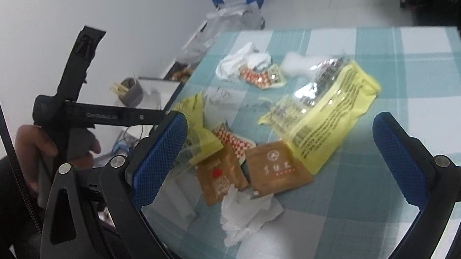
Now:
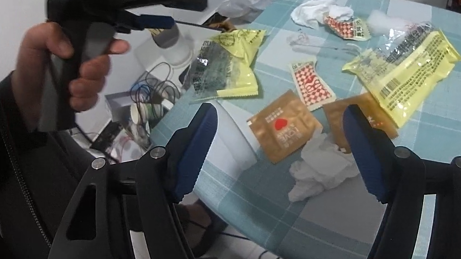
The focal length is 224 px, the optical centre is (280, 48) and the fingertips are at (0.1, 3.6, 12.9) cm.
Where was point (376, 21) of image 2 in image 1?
[290, 64]
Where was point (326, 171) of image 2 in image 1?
[240, 221]
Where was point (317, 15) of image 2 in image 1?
[234, 70]
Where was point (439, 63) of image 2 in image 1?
[356, 98]
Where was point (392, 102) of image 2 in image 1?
[304, 150]
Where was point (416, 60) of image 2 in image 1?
[330, 101]
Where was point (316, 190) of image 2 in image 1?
[243, 236]
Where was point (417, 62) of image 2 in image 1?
[331, 102]
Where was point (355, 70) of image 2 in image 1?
[269, 123]
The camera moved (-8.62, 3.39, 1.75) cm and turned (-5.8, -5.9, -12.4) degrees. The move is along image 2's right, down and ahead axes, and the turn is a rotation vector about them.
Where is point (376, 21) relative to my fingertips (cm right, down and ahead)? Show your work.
In image 1: (290, 64)
Lens distortion: too large to triangulate
Depth by eye ~ 27.7 cm
Right of the camera ~ 12.8 cm
Down from the camera ~ -3.7 cm
From the fingertips = (right, down, depth) - fingertips = (12.8, -3.7, 27.7) - (0.1, 3.6, 12.9) = (12.7, -7.3, 14.8) cm
Between the fingers? no
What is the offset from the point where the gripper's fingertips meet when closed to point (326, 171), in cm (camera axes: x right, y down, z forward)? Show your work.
In image 1: (240, 221)
Lens distortion: too large to triangulate
Depth by eye ~ 15.4 cm
Right of the camera ~ 3.6 cm
Down from the camera ~ 9.7 cm
From the fingertips = (right, down, depth) - fingertips = (3.6, 9.7, 15.4) - (0.1, 3.6, 12.9) = (3.5, 6.1, 2.5) cm
Between the fingers? no
